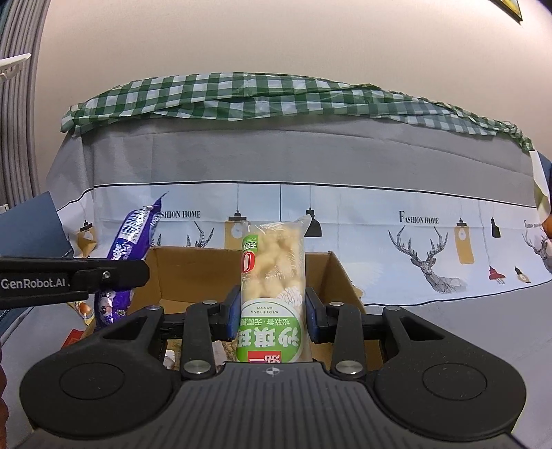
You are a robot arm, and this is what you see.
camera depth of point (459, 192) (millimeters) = 602
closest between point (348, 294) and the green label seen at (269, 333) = green label seen at (269, 333)
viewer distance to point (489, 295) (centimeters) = 45.6
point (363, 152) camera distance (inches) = 22.9
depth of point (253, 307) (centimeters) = 12.0
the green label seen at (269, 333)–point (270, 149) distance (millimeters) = 515
